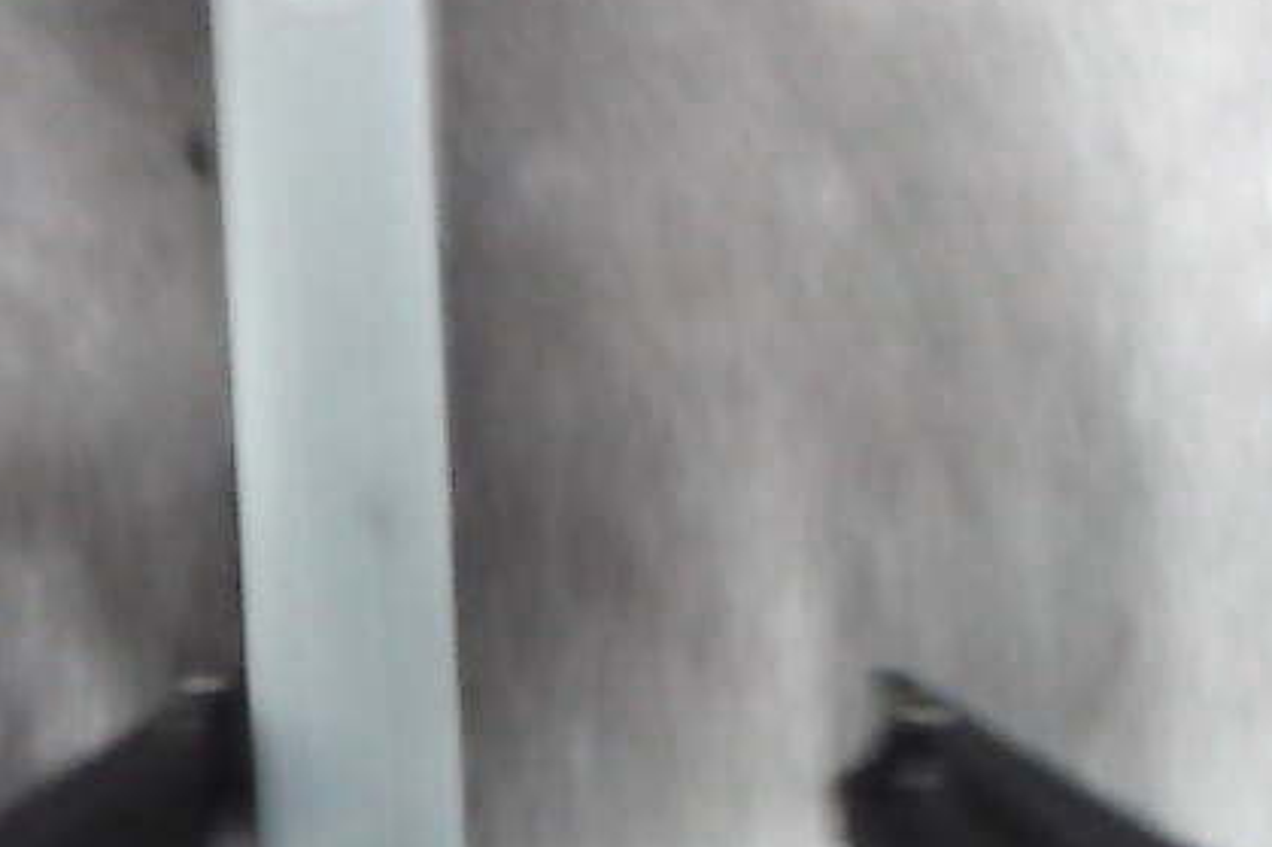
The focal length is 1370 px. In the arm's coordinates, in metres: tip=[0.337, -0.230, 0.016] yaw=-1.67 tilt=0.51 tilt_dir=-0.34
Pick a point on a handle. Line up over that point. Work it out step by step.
Handle: at (338, 475)
Where the gripper would land: (544, 719)
Gap right in the image ≈ -0.020 m
Gap up in the image ≈ 0.023 m
Image right, in the arm's axes = (cos(yaw), sin(yaw)) = (cos(-1.67), sin(-1.67)) = (-0.099, -0.995)
Image up, in the arm's axes = (-sin(yaw), cos(yaw)) = (0.995, -0.099)
Move = gap right × image right + gap up × image up = -0.020 × (-0.099, -0.995) + 0.023 × (0.995, -0.099) = (0.025, 0.018) m
New position = tip + move = (0.337, -0.230) + (0.025, 0.018) = (0.362, -0.212) m
Length of the move = √(0.025² + 0.018²) = 0.031 m
Lined up to begin with (within 0.02 m)? 0.031 ≥ 0.02, so no
